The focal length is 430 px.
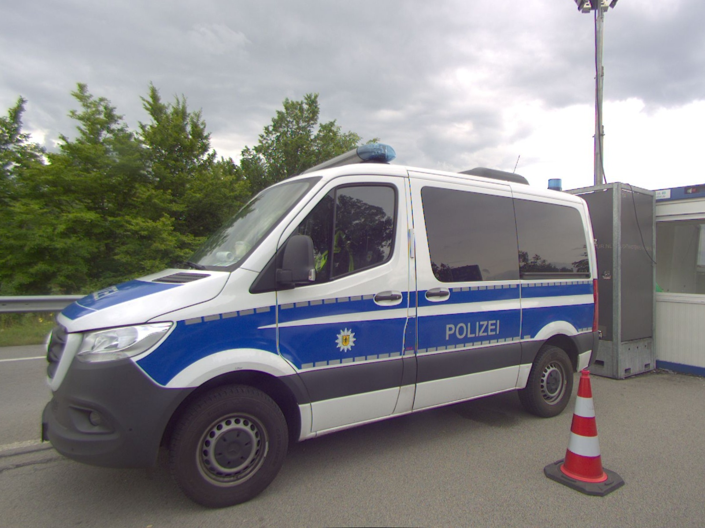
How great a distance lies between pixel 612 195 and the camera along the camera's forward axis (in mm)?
5982

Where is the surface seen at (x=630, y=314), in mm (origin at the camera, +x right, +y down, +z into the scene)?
(4139, 727, 6248)

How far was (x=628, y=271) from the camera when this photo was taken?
6202mm

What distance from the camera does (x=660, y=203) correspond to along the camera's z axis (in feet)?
21.8

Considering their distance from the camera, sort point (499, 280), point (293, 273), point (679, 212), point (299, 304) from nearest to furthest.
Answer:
point (299, 304) < point (499, 280) < point (293, 273) < point (679, 212)

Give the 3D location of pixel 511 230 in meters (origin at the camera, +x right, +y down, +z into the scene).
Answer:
(1.49, -0.30, 3.99)

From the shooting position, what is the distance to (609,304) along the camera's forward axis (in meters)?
5.96

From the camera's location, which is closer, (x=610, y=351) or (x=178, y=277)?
(x=178, y=277)

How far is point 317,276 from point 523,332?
222 centimetres

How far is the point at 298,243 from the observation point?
496 cm

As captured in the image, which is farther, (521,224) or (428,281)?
(521,224)

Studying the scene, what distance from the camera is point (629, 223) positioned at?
627 cm

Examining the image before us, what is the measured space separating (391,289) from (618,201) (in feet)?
15.2

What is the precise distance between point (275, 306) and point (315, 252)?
1.95 metres

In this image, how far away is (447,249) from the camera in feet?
11.8

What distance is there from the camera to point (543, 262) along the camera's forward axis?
170 inches

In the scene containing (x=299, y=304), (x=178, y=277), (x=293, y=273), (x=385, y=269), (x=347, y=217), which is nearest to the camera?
(x=178, y=277)

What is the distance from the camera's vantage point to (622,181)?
6046 millimetres

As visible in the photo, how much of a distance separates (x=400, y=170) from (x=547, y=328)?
7.18ft

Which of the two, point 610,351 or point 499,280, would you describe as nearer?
point 499,280

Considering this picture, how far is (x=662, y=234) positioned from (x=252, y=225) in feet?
33.0

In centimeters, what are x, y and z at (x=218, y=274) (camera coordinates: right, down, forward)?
(-83, 6, 275)

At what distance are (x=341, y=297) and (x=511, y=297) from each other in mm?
1835
